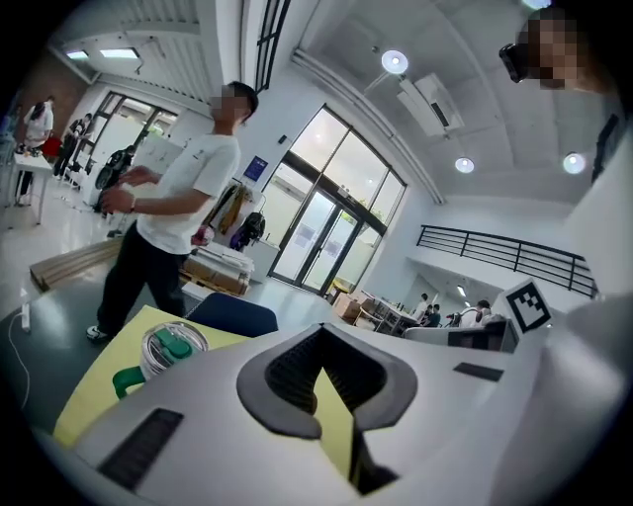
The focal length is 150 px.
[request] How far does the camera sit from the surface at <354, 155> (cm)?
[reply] It's 358.4 cm away.
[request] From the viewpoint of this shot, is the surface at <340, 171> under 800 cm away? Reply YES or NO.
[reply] YES
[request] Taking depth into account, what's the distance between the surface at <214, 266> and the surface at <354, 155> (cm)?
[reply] approx 410.4 cm
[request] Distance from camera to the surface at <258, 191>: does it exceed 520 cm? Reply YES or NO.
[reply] NO
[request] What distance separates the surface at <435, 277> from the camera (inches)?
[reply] It's about 183.3 in away.
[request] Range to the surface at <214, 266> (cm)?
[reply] Somewhere near 166.3 cm.
